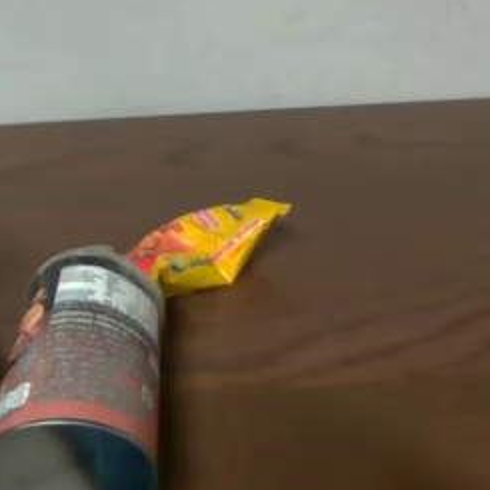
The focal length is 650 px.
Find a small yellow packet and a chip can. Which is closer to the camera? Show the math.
Small yellow packet: at (195, 253), depth ≈ 37.5 cm
Chip can: at (65, 467), depth ≈ 23.2 cm
Comparison: 23.2 < 37.5
Closer to the camera: chip can
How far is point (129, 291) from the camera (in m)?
0.29
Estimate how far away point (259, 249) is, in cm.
42.2
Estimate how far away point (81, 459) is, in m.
0.23
